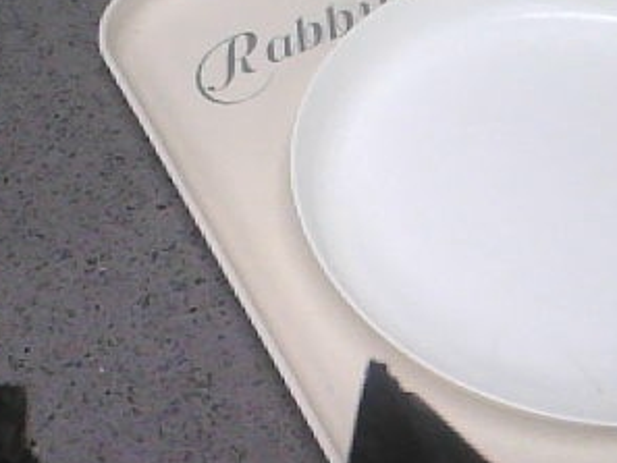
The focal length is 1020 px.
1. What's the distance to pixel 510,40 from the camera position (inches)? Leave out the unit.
15.2
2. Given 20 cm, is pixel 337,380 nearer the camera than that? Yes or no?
no
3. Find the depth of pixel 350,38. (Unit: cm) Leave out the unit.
36.6
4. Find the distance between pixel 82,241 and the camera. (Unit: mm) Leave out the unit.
345
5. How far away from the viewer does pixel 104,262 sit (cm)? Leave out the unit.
34.0
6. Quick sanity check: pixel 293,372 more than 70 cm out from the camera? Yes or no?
no
